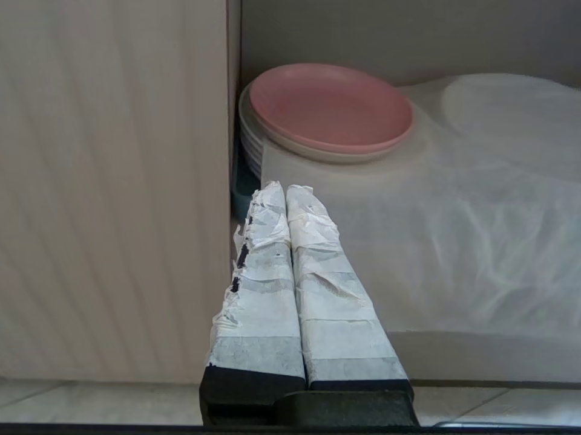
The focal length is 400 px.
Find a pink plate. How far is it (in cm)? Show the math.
Position in the image: (330, 106)
Edges: (251, 89), (410, 126)
Apparent size = √((410 − 251)² + (126 − 89)²) = 163 px
True size ≈ 18.9 cm
Depth = focal length × true size ÷ apparent size = 400 × 18.9 ÷ 163 = 46.4 cm
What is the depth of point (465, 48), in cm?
61.1
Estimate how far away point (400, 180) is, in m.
0.423
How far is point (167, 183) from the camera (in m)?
0.352
